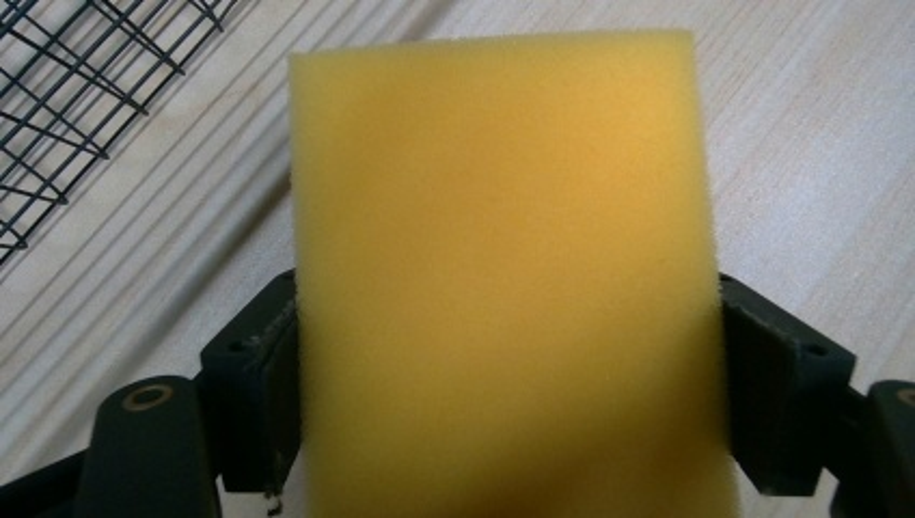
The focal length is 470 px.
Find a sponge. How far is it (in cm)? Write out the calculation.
Pixel: (512, 365)
Endpoints: (300, 291), (716, 272)
Span in the image = sqrt((716 - 300)^2 + (291 - 272)^2) = 416 px
Actual span: about 6.7 cm
Depth = focal length * actual span / span in the image = 470 * 6.7 / 416 = 7.6 cm
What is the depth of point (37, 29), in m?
0.108
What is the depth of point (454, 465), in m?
0.071
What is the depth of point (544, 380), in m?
0.071
